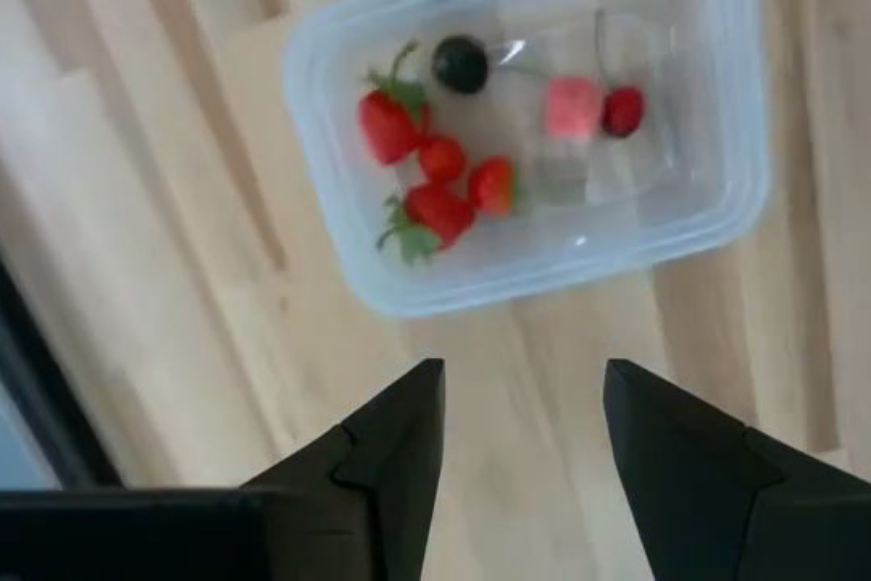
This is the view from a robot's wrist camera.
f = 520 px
(1) If the photo were flipped upside down, which of the dark cherry at pixel <460, 63> or the strawberry at pixel <431, 218> would end up nearer the bottom edge?
1: the strawberry
2: the dark cherry
Solution: 2
(2) Rotating the picture 90 degrees counterclockwise, which would sit farther left, the dark cherry at pixel <460, 63> or the strawberry at pixel <431, 218>?
1: the strawberry
2: the dark cherry
Solution: 2
